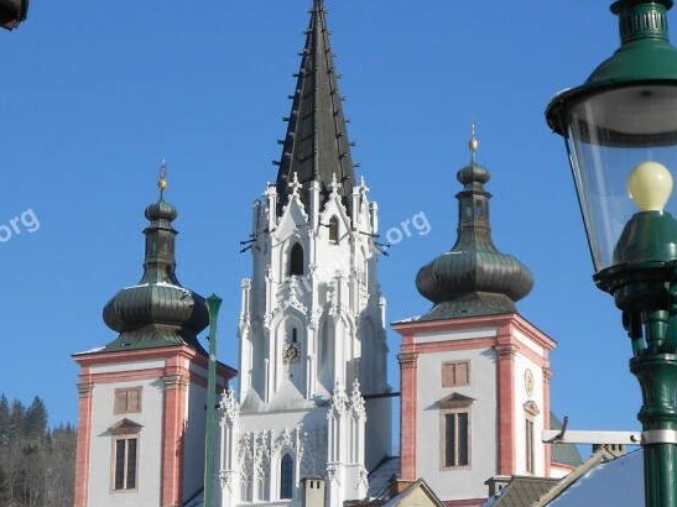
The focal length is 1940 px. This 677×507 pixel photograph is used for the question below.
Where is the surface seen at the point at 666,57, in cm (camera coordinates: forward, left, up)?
(718, -122, 73)

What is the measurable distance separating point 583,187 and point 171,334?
7292 centimetres

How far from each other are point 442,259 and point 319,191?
583cm

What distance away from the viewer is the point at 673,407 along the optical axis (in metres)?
7.13

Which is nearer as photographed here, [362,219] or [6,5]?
[6,5]

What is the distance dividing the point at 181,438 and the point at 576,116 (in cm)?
6921

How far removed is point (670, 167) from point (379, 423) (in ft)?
220

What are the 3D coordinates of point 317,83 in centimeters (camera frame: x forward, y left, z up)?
(8016, 87, 702)

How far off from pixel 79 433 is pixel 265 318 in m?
9.25

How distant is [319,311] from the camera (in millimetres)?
73580

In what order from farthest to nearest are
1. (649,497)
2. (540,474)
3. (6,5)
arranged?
(540,474)
(6,5)
(649,497)

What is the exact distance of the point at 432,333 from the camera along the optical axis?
71696 millimetres

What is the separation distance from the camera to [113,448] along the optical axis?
76878 mm

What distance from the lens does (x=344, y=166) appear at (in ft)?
259

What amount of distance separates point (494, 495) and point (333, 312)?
3754 cm

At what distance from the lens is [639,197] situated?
281 inches

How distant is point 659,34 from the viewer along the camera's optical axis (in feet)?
24.4

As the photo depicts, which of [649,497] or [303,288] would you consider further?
[303,288]

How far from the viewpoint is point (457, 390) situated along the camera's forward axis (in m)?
70.9

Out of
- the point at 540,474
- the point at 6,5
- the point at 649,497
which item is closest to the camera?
the point at 649,497

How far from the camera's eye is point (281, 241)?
76.4m

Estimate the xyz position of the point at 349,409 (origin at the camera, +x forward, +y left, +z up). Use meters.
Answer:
(70.91, -0.41, -5.74)

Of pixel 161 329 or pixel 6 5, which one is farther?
pixel 161 329
